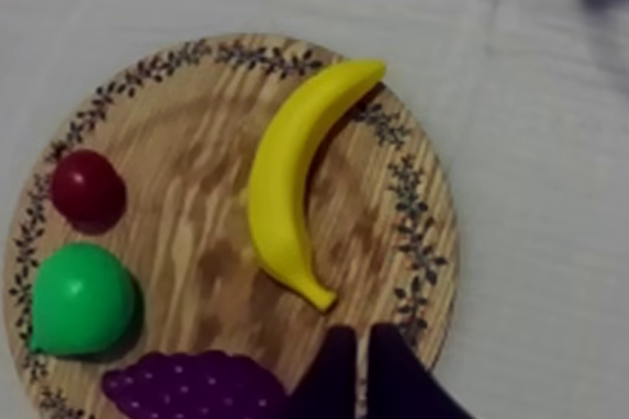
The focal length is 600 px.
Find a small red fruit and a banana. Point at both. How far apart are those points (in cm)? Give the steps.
Small red fruit: at (88, 190), depth ~ 37.5 cm
Banana: at (326, 94), depth ~ 37.1 cm
Difference in the image plane ~ 17.2 cm
Depth difference = 37.5 - 37.1 = 0.4 cm
Straight-line distance = sqrt(difference in the image plane**2 + depth difference**2) = sqrt(17.2**2 + 0.4**2) = 17.2 cm
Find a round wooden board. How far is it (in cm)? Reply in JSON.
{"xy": [174, 119], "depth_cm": 42.7}
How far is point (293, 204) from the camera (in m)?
0.356
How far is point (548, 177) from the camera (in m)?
0.363
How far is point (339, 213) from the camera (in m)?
0.382
